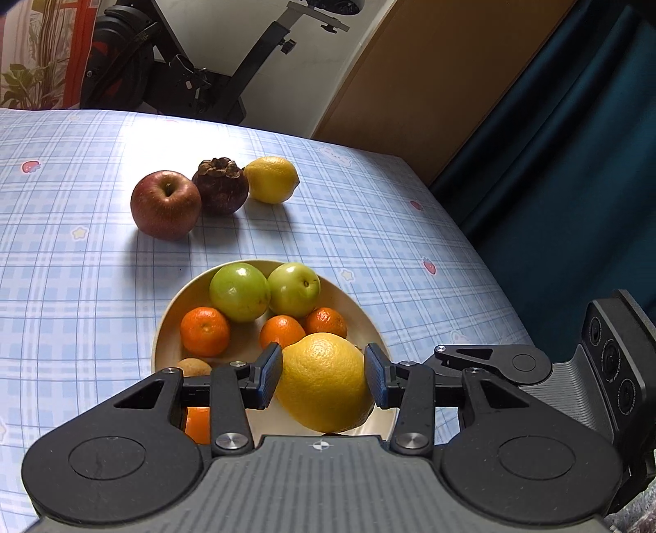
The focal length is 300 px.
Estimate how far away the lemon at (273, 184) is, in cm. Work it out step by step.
Real size ≈ 5.7 cm
Edge pixels: (265, 156), (279, 204)
Size in the image = √((279 - 265)² + (204 - 156)²) = 50 px
Distance = focal length · real size / size in the image = 300 · 5.7 / 50 = 34.2 cm
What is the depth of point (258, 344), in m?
0.235
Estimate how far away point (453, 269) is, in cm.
46.5
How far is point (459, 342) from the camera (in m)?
0.360
